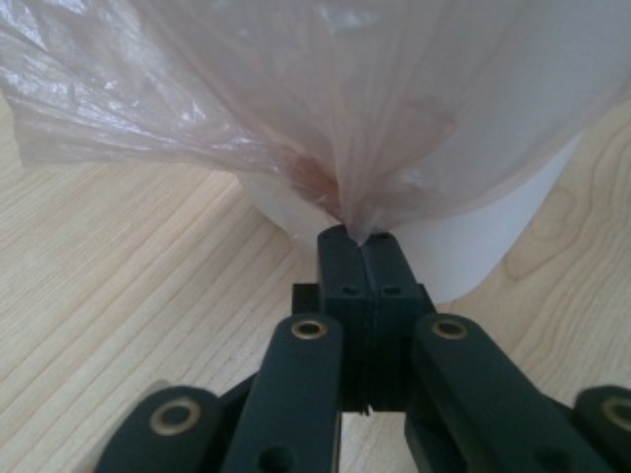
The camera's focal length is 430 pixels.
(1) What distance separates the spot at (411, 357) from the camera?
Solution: About 74mm.
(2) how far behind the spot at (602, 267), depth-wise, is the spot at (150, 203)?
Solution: About 45mm.
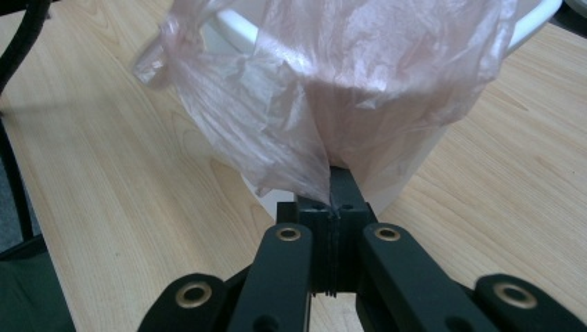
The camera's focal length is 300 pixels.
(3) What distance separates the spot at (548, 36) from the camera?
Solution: About 383mm.
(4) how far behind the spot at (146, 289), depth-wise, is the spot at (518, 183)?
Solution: About 57mm.
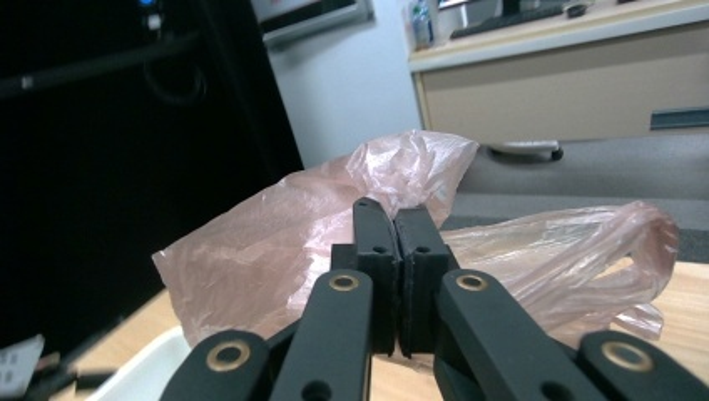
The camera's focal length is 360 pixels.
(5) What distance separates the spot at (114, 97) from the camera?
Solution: About 1359mm.
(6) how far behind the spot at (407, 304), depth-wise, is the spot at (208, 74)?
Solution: About 1528mm.
